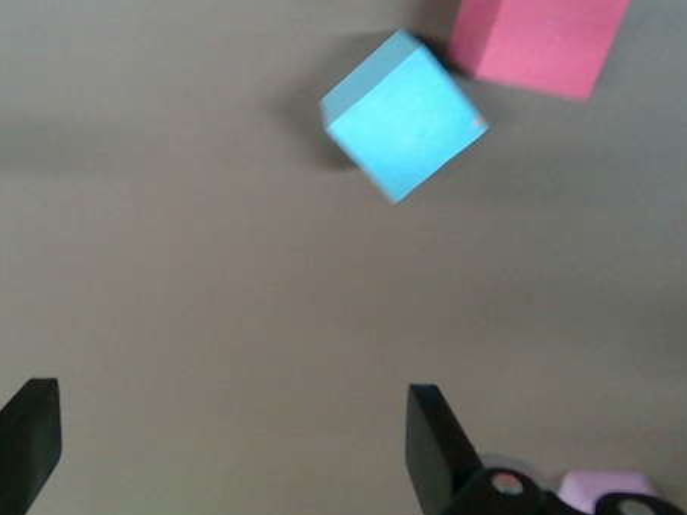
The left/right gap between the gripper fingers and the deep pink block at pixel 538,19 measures 13.8 cm right.
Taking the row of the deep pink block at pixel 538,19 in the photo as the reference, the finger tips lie below it.
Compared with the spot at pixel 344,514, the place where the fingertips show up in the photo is higher.
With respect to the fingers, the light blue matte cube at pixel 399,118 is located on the right.
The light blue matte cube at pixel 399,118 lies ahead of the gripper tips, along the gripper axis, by 14.8 cm.
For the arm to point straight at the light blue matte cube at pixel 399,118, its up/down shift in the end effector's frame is 8.6 cm up.
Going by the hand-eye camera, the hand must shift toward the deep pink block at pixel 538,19 up.
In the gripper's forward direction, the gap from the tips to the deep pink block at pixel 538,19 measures 13.0 cm.
